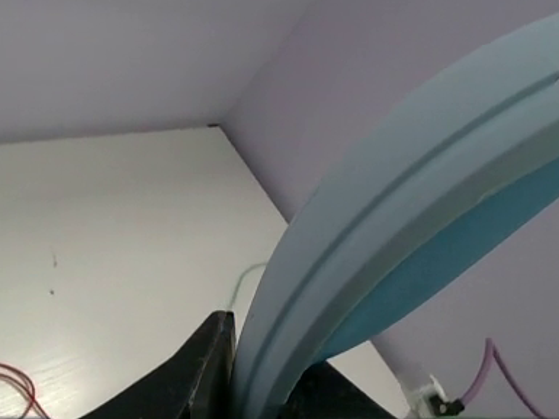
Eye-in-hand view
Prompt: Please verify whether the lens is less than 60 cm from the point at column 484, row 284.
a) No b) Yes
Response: a

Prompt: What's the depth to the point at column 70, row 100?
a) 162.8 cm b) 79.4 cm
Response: b

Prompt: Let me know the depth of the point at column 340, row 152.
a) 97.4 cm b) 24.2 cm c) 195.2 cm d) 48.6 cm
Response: a

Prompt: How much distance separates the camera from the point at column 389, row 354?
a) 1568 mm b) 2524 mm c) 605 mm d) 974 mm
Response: d

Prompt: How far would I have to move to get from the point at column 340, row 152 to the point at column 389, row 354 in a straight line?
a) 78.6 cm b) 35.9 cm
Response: b

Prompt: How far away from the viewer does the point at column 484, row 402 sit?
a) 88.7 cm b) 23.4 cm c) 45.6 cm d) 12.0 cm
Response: a

